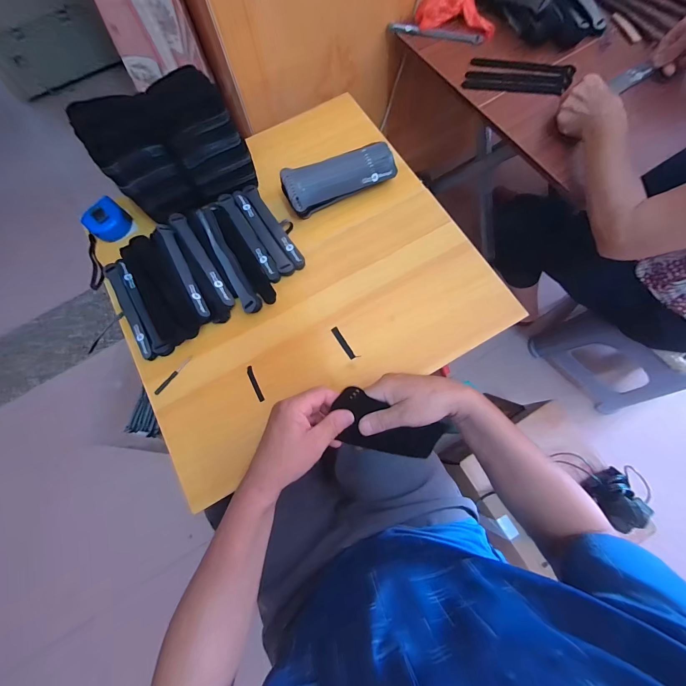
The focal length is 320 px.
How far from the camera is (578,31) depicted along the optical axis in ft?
2.043

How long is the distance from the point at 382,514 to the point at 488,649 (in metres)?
0.278

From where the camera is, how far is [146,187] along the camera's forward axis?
0.508m

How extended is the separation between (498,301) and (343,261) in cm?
26.6

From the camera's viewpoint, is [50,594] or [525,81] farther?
[50,594]

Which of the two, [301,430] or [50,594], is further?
[50,594]

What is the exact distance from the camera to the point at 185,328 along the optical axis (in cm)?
50.8

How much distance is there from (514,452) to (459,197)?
3.528 ft

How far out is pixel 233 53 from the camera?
1.878 feet

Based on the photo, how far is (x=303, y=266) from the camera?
0.548m

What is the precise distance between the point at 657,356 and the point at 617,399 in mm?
226

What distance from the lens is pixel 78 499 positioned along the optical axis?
1529mm

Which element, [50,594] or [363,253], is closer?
[363,253]

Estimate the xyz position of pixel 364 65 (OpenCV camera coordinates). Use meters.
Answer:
(0.048, -0.635, 0.724)

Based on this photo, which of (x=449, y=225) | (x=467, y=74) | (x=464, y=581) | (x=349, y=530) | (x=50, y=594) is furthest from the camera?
(x=50, y=594)

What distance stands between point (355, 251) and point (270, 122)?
1.336ft

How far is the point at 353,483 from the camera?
576 millimetres

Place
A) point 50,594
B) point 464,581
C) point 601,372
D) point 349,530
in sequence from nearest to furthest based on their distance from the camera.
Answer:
point 464,581 < point 349,530 < point 601,372 < point 50,594

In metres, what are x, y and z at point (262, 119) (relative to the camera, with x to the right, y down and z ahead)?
(-0.179, -0.496, 0.704)

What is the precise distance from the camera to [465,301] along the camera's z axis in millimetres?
510

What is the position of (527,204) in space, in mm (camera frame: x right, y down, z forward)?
(426, -320, 731)

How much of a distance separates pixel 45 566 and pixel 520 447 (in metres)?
2.004

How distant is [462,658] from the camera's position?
244 millimetres
